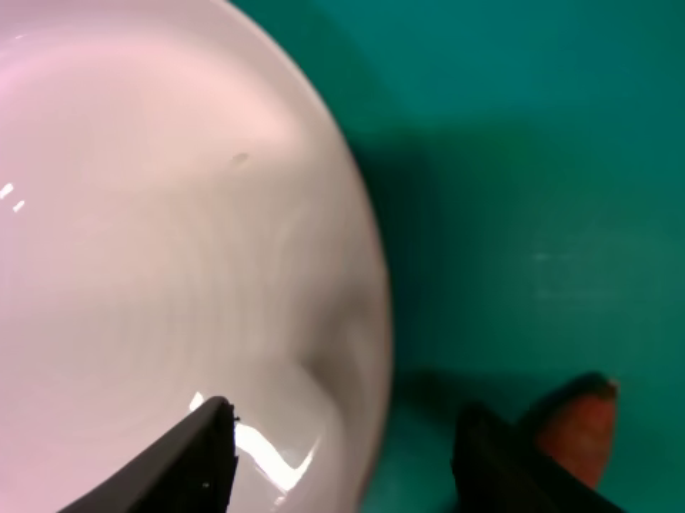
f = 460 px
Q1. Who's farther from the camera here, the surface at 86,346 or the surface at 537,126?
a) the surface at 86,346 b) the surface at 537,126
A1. a

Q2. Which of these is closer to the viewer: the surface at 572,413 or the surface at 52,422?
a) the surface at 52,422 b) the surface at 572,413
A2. b

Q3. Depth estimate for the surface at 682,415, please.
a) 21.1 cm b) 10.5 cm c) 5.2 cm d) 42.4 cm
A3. b

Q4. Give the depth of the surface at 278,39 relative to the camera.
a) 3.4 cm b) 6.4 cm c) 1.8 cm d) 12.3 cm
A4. d

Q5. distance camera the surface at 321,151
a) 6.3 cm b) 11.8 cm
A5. b

